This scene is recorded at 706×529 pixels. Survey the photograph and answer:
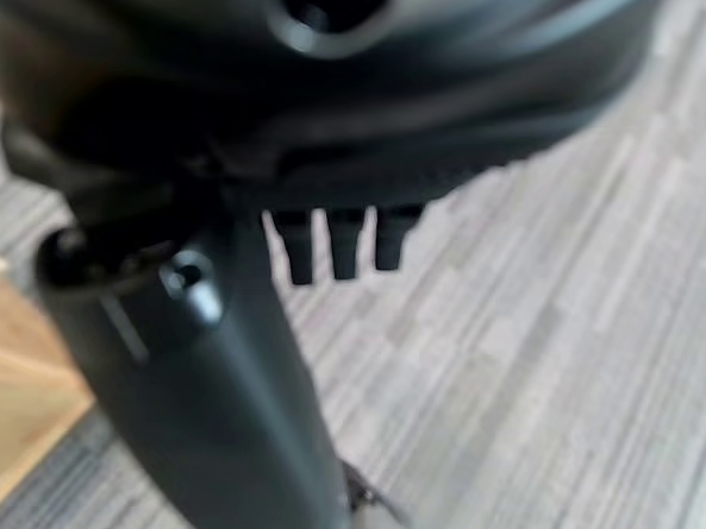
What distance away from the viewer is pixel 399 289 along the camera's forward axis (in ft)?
1.912

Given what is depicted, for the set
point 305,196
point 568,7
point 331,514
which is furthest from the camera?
point 331,514

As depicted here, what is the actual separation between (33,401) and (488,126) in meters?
0.499

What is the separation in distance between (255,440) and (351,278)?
7.8 centimetres

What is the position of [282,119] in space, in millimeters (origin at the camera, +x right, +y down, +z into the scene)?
(-10, -20, 49)

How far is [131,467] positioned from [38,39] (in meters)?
0.599

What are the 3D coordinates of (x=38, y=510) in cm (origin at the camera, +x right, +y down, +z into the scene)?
(-42.4, 33.2, 45.9)

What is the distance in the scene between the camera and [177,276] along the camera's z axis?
0.167ft

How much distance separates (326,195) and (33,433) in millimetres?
521

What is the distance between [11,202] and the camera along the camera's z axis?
2.001 feet

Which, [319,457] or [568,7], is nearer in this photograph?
[568,7]

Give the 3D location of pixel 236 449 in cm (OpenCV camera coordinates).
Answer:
(-2.1, 3.4, 6.4)

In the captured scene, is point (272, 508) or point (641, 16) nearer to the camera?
point (641, 16)

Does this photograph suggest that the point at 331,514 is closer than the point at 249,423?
No

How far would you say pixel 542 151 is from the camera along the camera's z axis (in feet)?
0.202

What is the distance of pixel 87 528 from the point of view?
45.4cm

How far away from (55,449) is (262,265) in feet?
2.088

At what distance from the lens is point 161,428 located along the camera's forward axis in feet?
0.194

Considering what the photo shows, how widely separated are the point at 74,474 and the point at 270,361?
61.6cm

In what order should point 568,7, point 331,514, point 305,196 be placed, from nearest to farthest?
point 568,7
point 305,196
point 331,514

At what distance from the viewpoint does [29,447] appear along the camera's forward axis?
1.289 feet

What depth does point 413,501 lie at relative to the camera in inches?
18.32

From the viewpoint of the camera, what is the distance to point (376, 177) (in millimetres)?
61
